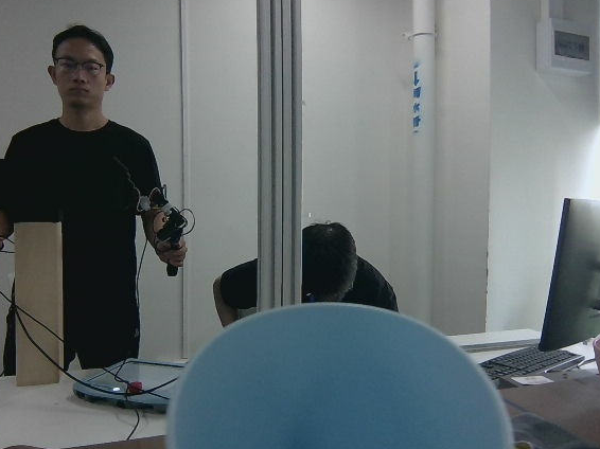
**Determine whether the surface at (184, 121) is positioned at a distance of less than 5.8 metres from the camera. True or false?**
true

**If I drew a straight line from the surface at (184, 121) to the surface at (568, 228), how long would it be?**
1.96 metres

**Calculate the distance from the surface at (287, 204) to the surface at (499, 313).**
1.95 metres

